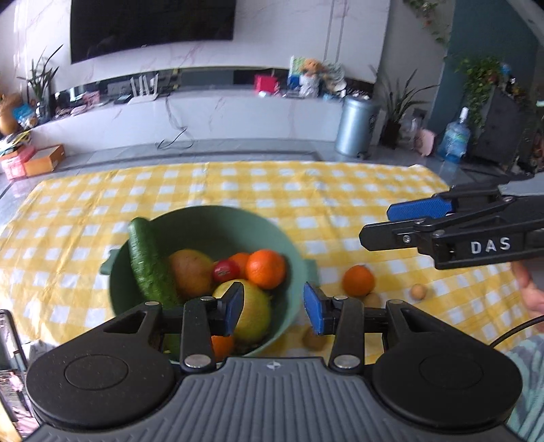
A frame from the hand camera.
Verify: width of the large orange at (265, 267) > 7.5 cm? Yes or no?
No.
How much jaw opening does the small red fruit require (cm)? Tell me briefly.
Around 2.9 cm, I'd say.
What's the camera's distance to the large orange at (265, 267) (cm)? Tell me briefly.
Depth: 25.9 cm.
What's the 3D distance the green bowl at (218, 231) to the cucumber at (153, 276) (cm)? Tell me briefly.
Around 11.2 cm, point to point.
What is the depth value of the small red fruit (cm)? Tell me briefly.
Close to 26.0 cm.
